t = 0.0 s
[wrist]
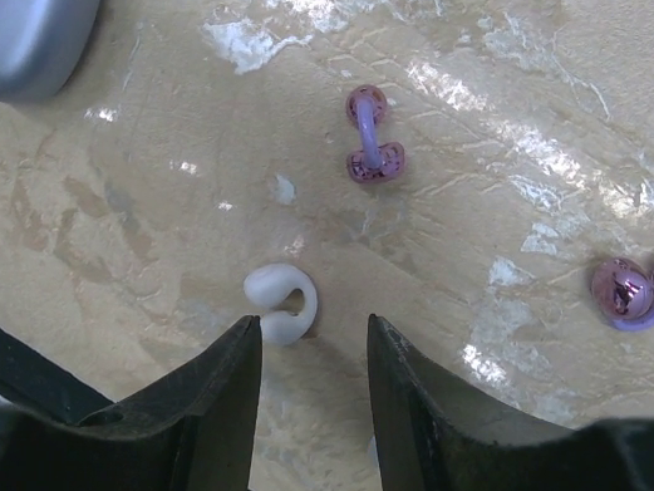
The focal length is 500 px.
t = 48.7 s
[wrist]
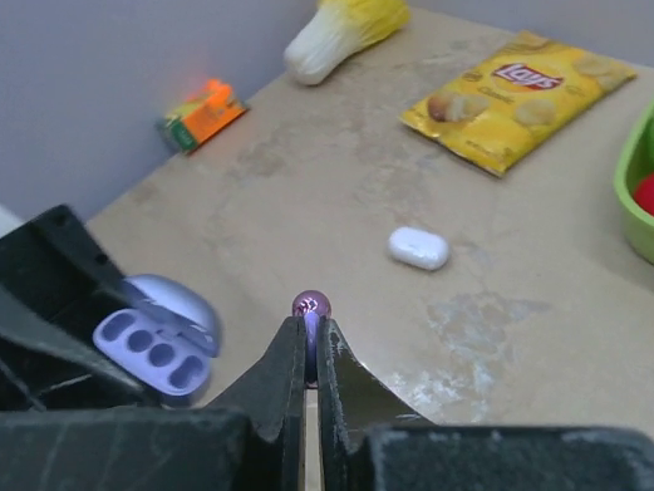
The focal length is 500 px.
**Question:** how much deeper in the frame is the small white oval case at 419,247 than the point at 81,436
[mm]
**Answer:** 488 mm

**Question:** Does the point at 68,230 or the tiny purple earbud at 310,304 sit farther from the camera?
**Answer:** the point at 68,230

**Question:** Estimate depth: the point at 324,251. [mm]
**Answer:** 581 mm

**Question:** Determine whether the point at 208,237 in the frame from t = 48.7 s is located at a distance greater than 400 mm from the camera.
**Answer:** yes

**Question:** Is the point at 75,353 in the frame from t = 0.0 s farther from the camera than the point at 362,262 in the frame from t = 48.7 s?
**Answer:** no

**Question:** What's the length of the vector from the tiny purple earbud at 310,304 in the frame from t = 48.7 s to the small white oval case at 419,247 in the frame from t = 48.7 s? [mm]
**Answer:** 386 mm

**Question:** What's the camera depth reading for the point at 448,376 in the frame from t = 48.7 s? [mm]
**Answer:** 453 mm

